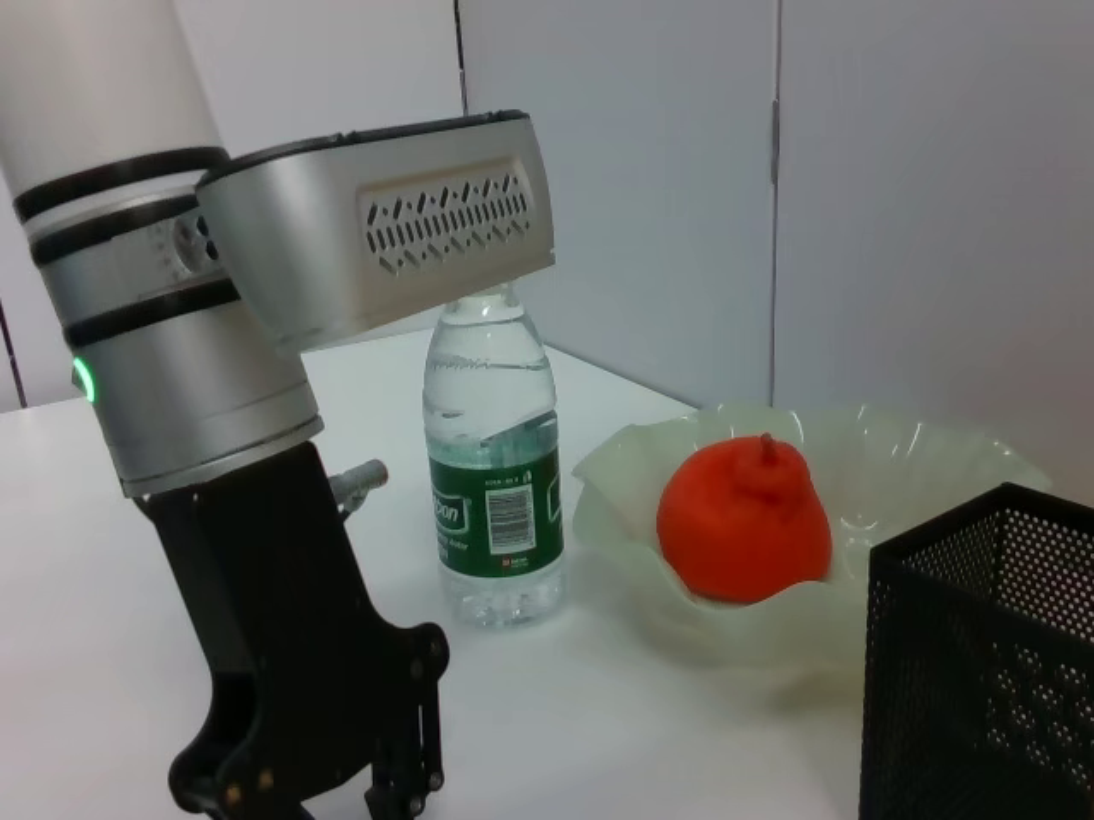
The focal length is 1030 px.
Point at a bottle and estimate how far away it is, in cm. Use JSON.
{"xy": [493, 463], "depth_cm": 44.8}
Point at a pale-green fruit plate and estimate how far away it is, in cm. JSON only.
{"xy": [906, 451], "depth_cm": 54.4}
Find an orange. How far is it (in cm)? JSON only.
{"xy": [744, 521], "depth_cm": 47.0}
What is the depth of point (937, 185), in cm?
52.3
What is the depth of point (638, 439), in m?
0.54
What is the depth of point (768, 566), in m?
0.47
